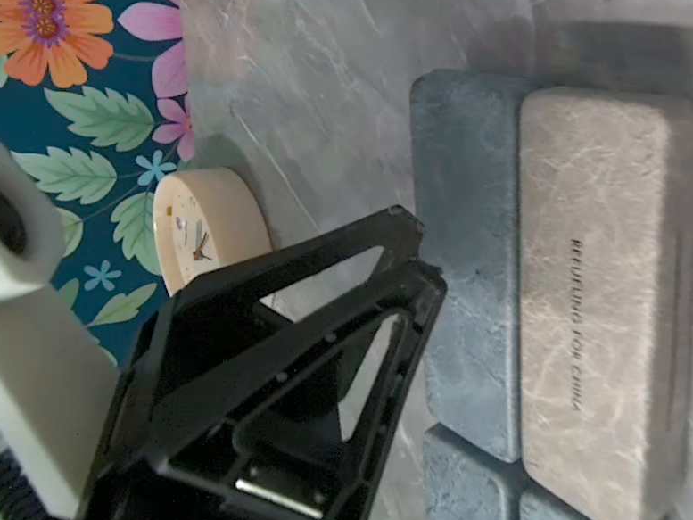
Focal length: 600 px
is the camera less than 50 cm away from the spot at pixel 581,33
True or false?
true
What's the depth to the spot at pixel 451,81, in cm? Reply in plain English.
It's roughly 24.6 cm from the lens.
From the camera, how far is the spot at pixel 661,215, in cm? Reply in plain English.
Around 17.6 cm.
